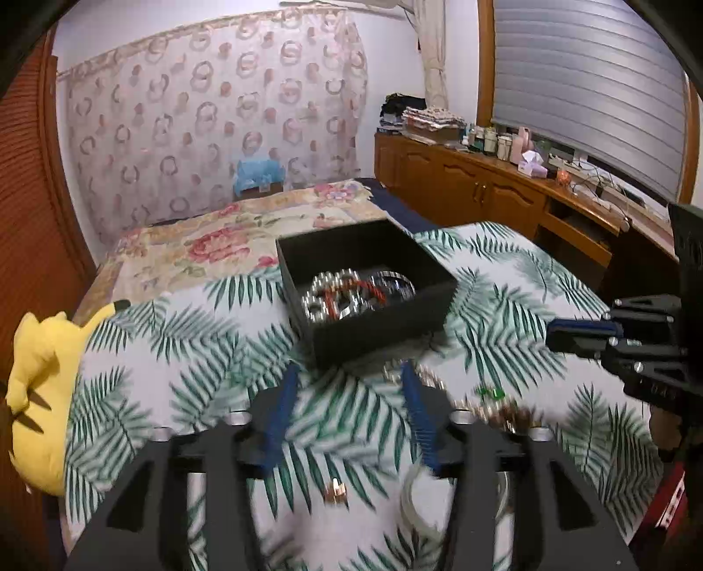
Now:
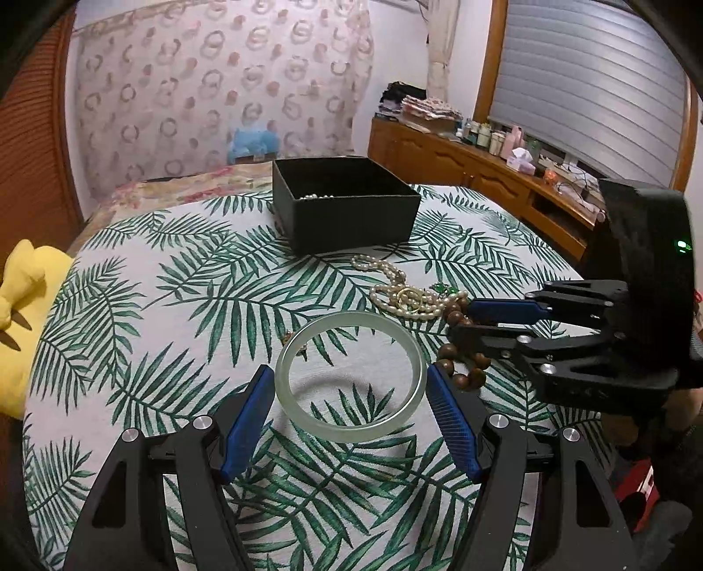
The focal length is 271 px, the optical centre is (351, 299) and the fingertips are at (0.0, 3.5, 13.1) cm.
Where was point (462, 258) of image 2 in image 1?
[503, 337]
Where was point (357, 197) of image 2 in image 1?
[386, 306]
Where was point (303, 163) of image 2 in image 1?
[310, 238]
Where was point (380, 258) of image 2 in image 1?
[414, 360]
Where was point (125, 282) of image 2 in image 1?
[137, 406]
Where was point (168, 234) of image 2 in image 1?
[172, 338]
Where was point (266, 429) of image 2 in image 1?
out of view
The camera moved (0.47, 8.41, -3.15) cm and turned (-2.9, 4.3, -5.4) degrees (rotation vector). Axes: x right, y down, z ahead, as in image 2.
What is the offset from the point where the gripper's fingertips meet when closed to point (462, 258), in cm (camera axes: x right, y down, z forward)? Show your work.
Same point in image 1: (503, 337)
Lens distortion: too large to triangulate
Depth by eye ≈ 28.2 cm
Right of the camera ≈ 12.5 cm
Down from the camera ≈ -4.5 cm
Offset = (right, down, depth) - fingertips = (12.5, -4.5, 28.2) - (0.0, 3.5, 13.1) = (12.5, -8.0, 15.1) cm
Between the fingers? no
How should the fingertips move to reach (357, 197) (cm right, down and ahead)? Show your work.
Same point in image 1: (386, 306)
Lens distortion: small
Corrected for the turn = (386, 306) rotated by (2.9, -4.3, 5.4) degrees = (365, 295)
Disparity in y = 295 - 197 = 98 px
Pixels from centre = 295 - 299 = -4 px
Depth = (focal length × move down - pixels from centre × move ahead) / disparity = (271 × 8.41 - (-4) × (-3.15)) / 98 = (2279.11 - 12.6) / 98 = 2266.51 / 98 = 23.1 cm
Right of the camera ≈ 0.6 cm
Down from the camera ≈ -9.2 cm
Offset = (right, down, depth) - fingertips = (0.6, -9.2, 23.1) - (0.0, 3.5, 13.1) = (0.6, -12.7, 10.0) cm
Between the fingers? no
